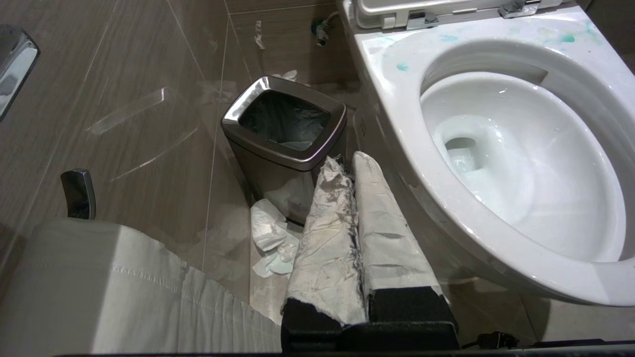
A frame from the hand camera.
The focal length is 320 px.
What's the z-distance of the spot at (500, 62) from the camera? [centimeters] Answer: About 57.7 centimetres
Does the spot at (176, 43) appear deeper in the image than the spot at (215, 195)? Return a boolean. Answer: False
Quick one: depth of the spot at (153, 25)? [centimeters] Answer: About 45.6 centimetres
How far is the spot at (79, 75) from where the picture was taken? [centimeters] Answer: About 30.7 centimetres
Tell me the distance from the viewpoint to the spot at (338, 118). [centimeters] Answer: About 66.2 centimetres
So how far away from us is the spot at (222, 252) in this picture? [centimeters] Answer: About 62.8 centimetres
